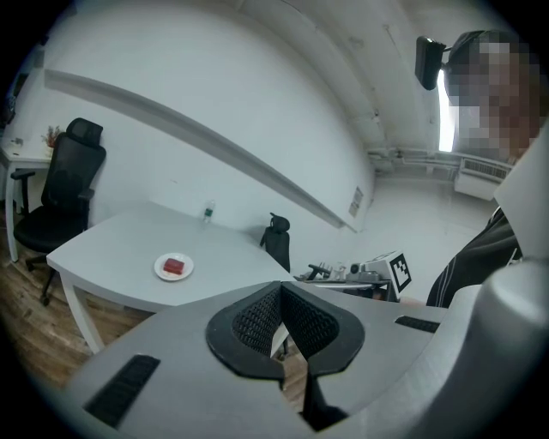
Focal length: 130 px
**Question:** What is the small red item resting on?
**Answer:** The red item is on a white plate.

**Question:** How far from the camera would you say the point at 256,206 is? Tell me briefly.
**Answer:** About 1.361m.

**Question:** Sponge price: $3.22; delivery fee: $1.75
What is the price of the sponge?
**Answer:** $3.22

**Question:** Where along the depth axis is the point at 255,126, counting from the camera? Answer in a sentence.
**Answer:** Its depth is about 0.996m.

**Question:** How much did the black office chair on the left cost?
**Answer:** Can't tell from the photo.

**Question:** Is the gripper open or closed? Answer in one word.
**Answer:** Open

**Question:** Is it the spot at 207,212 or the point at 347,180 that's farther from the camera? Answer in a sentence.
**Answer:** The point at 347,180 is further.

